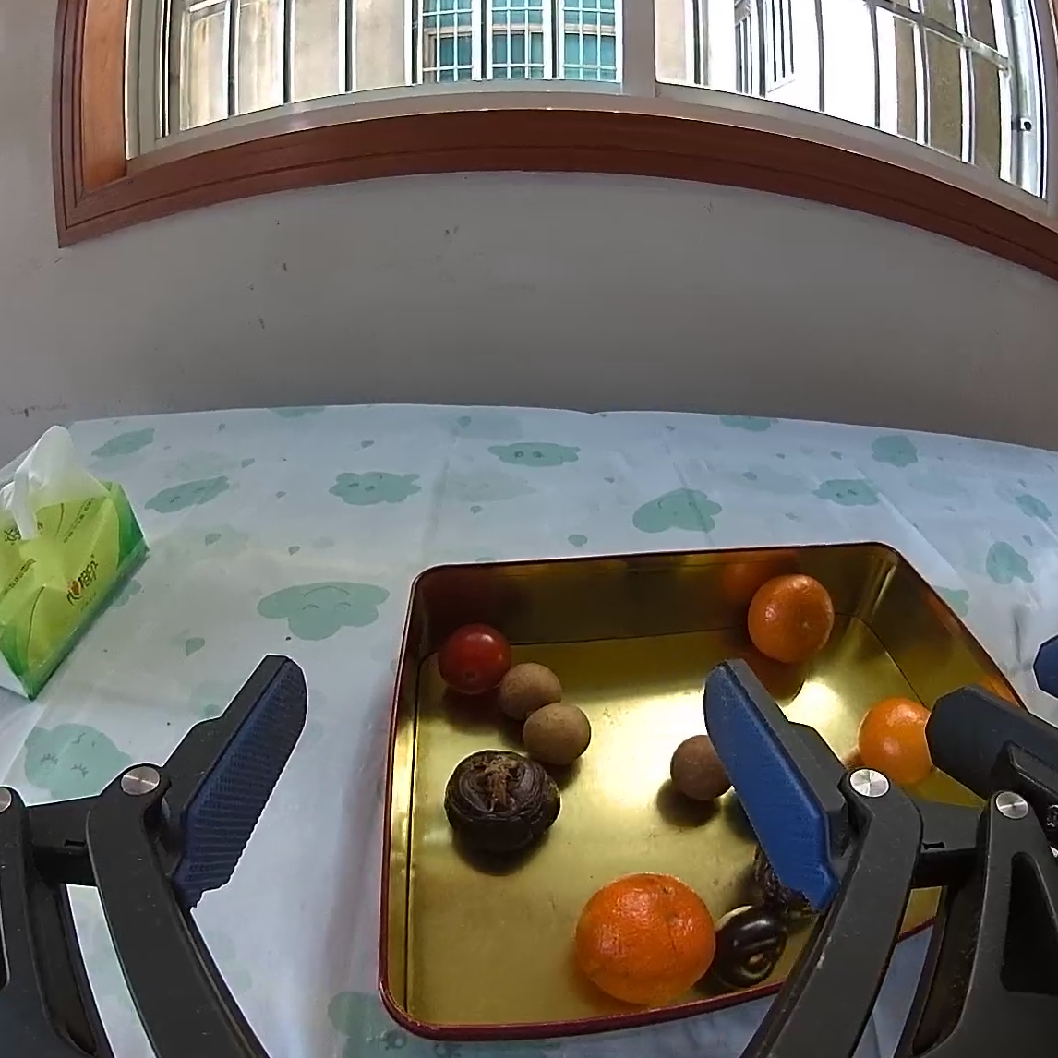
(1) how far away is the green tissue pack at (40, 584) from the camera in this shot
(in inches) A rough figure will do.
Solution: 9 inches.
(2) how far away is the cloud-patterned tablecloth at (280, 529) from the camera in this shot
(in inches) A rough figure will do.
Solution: 14 inches.
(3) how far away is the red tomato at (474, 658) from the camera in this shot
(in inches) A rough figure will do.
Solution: 9 inches.
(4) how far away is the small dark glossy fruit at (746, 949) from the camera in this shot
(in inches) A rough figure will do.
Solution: 5 inches.
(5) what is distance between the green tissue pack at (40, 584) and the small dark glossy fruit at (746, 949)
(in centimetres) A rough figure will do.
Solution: 34 centimetres.
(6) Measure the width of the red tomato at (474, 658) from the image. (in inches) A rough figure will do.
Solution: 1 inch.
